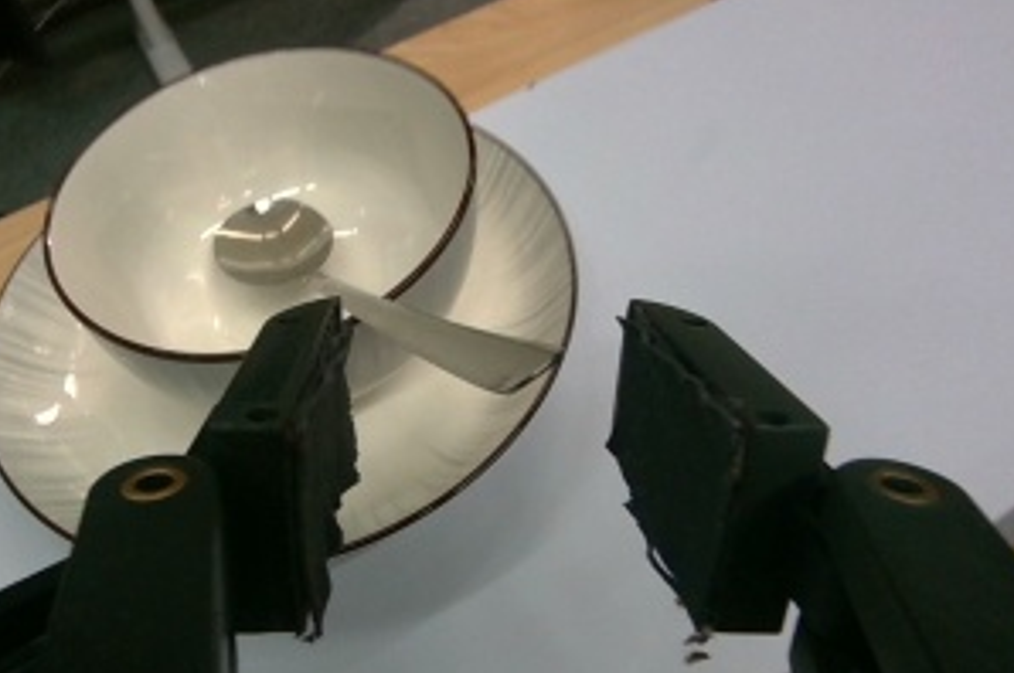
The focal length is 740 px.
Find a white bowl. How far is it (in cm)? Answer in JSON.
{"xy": [328, 127], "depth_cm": 22.9}
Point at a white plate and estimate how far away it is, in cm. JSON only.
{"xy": [93, 406], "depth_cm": 22.9}
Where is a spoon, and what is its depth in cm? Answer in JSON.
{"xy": [277, 236], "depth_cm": 23.4}
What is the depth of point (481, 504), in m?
0.21
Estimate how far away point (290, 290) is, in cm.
22.9
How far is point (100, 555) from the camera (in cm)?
6.3
